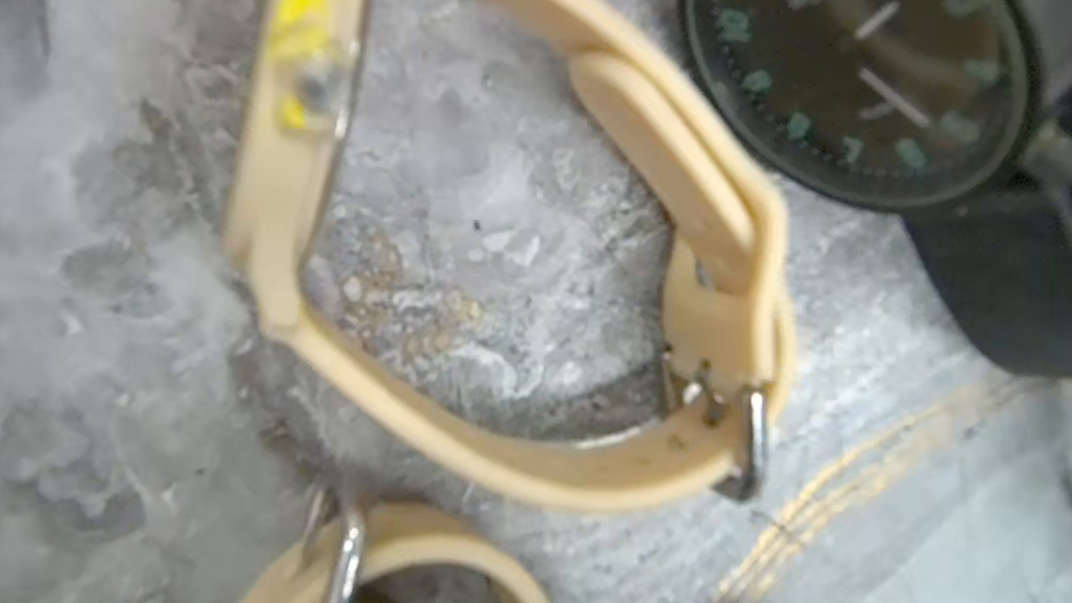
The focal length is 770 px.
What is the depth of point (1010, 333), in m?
0.10
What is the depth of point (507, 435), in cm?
9.7
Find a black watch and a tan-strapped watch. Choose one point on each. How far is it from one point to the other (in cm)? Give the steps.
Black watch: at (943, 25), depth ≈ 7.1 cm
Tan-strapped watch: at (729, 316), depth ≈ 8.8 cm
Offset across the image ≈ 3.1 cm
Depth offset = 8.8 - 7.1 = 1.7 cm
Total distance = √(offset across the image² + depth offset²) = √(3.1² + 1.7²) = 3.5 cm
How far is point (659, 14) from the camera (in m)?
0.10
